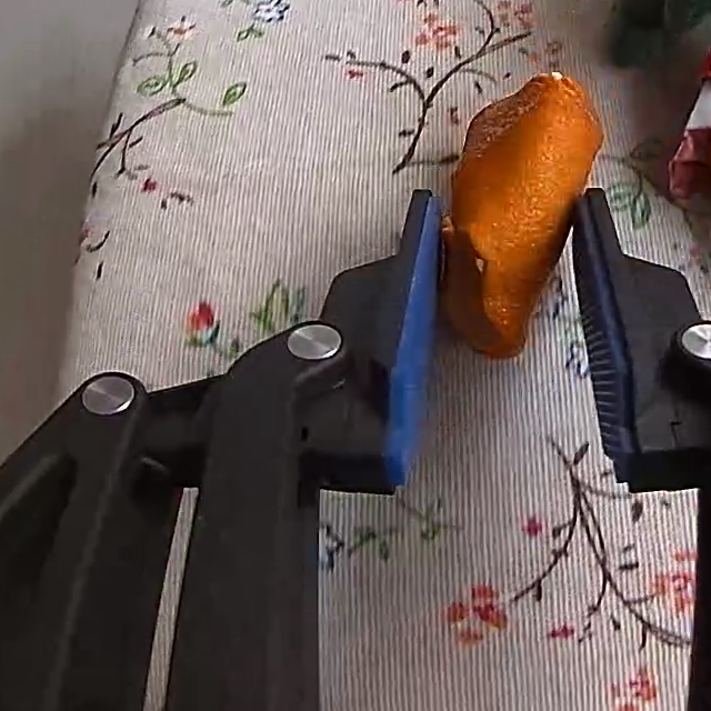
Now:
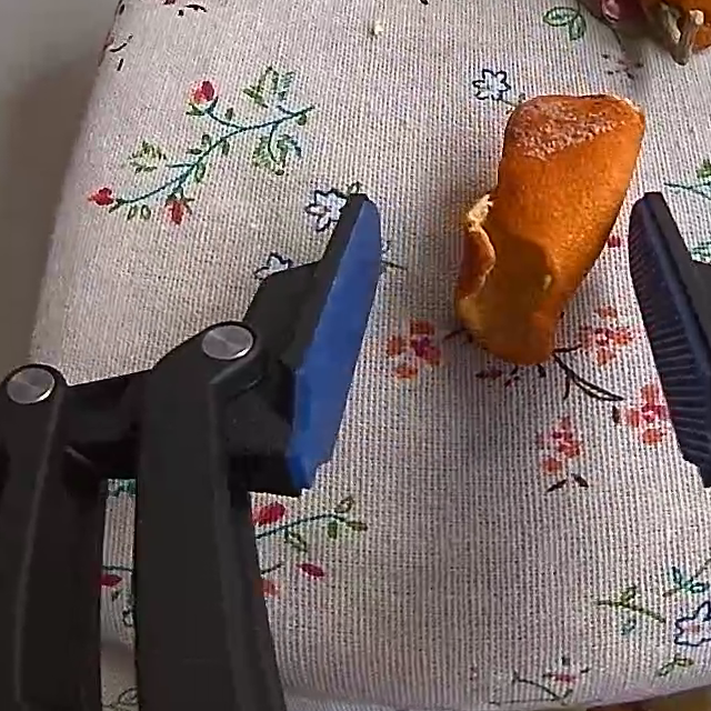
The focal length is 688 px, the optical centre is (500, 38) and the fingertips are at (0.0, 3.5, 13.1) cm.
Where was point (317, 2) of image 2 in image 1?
[325, 190]
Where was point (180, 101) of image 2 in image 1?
[175, 328]
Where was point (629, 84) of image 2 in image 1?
[702, 281]
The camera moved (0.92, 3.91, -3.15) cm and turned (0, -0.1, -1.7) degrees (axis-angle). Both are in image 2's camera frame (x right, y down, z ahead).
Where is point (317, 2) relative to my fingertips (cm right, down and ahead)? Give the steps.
Same point in image 1: (325, 190)
Lens distortion: small
Without the rotation = (325, 190) rotated by (0, 0.1, 1.7) degrees = (322, 185)
Shift in y = 185 - 2 = 183 px
Pixels from centre = 185 - 38 = 147 px
Depth = (focal length · move down - pixels from centre · move ahead) / shift = (688 · 3.91 - 147 · (-3.15)) / 183 = (2690.08 - (-463.05)) / 183 = 3153.13 / 183 = 17.2 cm
Right of the camera = (x - centre x) · depth / focal length = (317 - 500) · 17.2 / 688 = -4.6 cm
Down from the camera = (y - centre y) · depth / focal length = (2 - 38) · 17.2 / 688 = -0.9 cm
From the fingertips = (right, down, depth) - fingertips = (-4.6, -0.9, 17.2) - (0.0, 3.5, 13.1) = (-4.6, -4.4, 4.1) cm
Between the fingers? no
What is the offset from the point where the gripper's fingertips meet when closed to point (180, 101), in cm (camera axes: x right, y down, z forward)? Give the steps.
Same point in image 1: (175, 328)
Lens distortion: too large to triangulate
Depth by eye ≈ 14.6 cm
Right of the camera ≈ -7.4 cm
Down from the camera ≈ 1.5 cm
From the fingertips = (right, down, depth) - fingertips = (-7.4, 1.5, 14.6) - (0.0, 3.5, 13.1) = (-7.4, -2.0, 1.5) cm
Between the fingers? no
